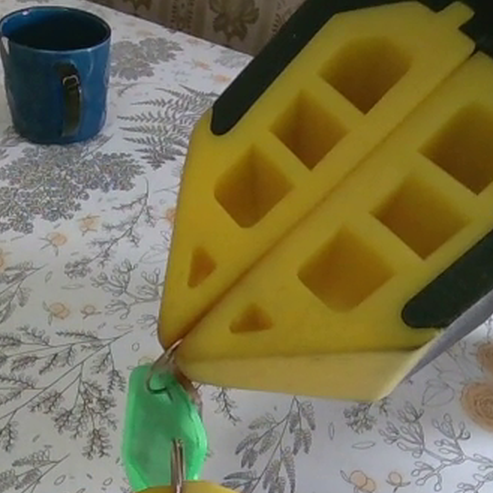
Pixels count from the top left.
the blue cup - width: 8.2cm.
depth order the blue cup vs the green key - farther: The blue cup.
